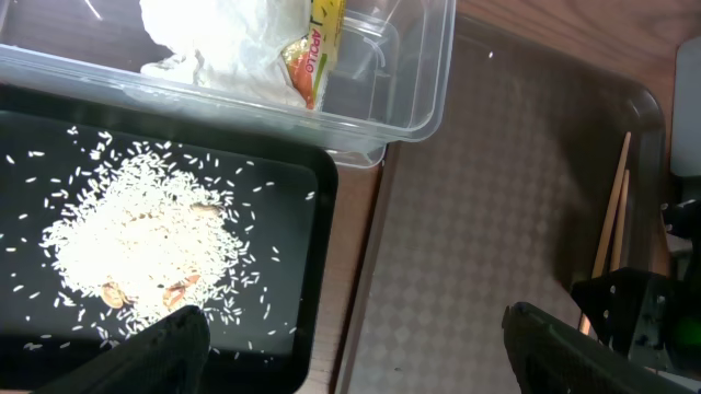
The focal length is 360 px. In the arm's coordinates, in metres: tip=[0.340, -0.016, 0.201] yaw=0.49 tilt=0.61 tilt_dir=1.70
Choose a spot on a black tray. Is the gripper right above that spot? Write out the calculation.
Black tray: pixel (37, 114)
Spot straight below the gripper: (291, 264)
Error right in the picture: about -0.191 m
Error up in the picture: about 0.111 m
Picture right, in the arm's axes = (cos(yaw), sin(yaw)) = (cos(0.49), sin(0.49)) = (0.882, 0.471)
Picture up, in the arm's axes = (-sin(yaw), cos(yaw)) = (-0.471, 0.882)
Move = error right * picture right + error up * picture up = -0.191 * (0.882, 0.471) + 0.111 * (-0.471, 0.882) = (-0.221, 0.008) m
Goal = tip + move = (0.340, -0.016) + (-0.221, 0.008) = (0.119, -0.008) m
Length of the move = sqrt((-0.221)^2 + 0.008^2) = 0.221 m
Lined up (within 0.02 m)? 0.221 >= 0.02, so no
